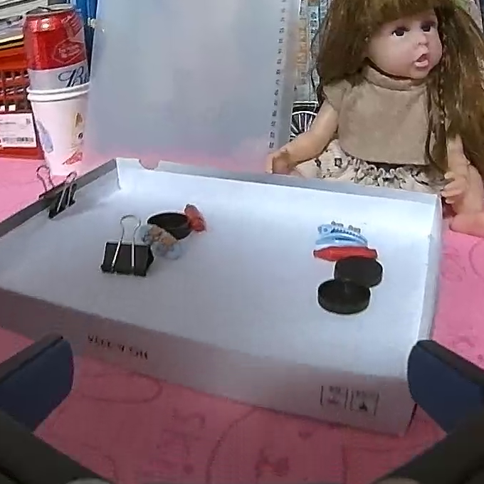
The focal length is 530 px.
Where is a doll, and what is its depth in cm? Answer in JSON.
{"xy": [411, 88], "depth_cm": 43.7}
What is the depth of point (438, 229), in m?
0.36
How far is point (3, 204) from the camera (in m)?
0.49
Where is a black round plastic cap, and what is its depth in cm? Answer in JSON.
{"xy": [340, 297], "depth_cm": 32.3}
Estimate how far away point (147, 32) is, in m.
0.53
